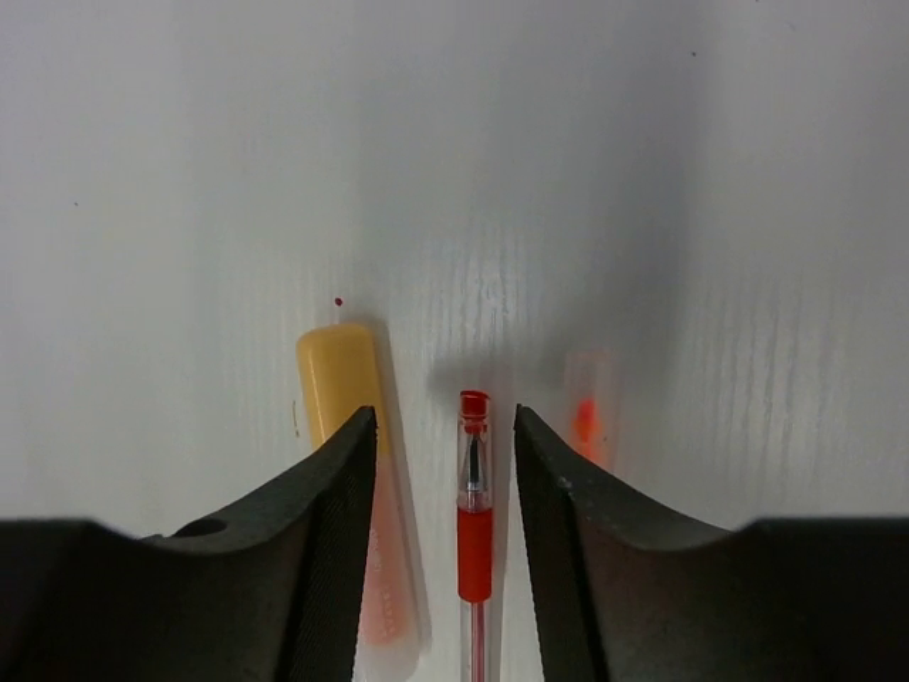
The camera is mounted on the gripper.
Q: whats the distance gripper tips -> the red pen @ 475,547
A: approx. 0.046 m
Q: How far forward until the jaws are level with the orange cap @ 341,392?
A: approx. 0.016 m
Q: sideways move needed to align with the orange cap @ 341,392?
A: 0.031 m to the left
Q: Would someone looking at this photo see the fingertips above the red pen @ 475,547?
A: yes
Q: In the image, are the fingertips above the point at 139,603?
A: yes
